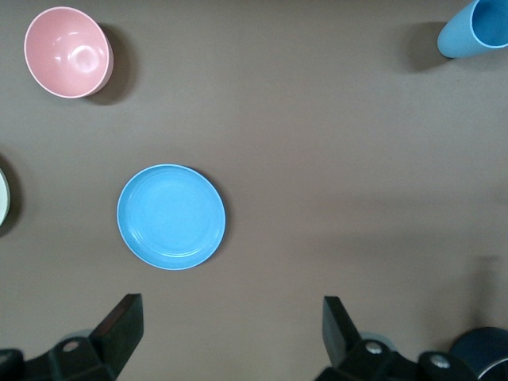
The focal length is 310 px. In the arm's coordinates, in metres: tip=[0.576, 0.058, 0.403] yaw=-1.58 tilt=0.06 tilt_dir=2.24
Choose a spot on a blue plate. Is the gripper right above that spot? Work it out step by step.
Blue plate: at (170, 210)
Spot straight below the gripper: (257, 190)
Offset right in the image ≈ -0.164 m
Offset up in the image ≈ -0.038 m
Image right, in the arm's axes = (cos(yaw), sin(yaw)) = (cos(-1.58), sin(-1.58)) = (-0.009, -1.000)
Image up, in the arm's axes = (-sin(yaw), cos(yaw)) = (1.000, -0.009)
Move = offset right · image right + offset up · image up = -0.164 · (-0.009, -1.000) + (-0.038) · (1.000, -0.009) = (-0.037, 0.164) m
New position = tip + move = (0.576, 0.058) + (-0.037, 0.164) = (0.539, 0.222) m
Length of the move = √((-0.037)² + 0.164²) = 0.168 m
Lined up (within 0.02 m)? 0.168 ≥ 0.02, so no
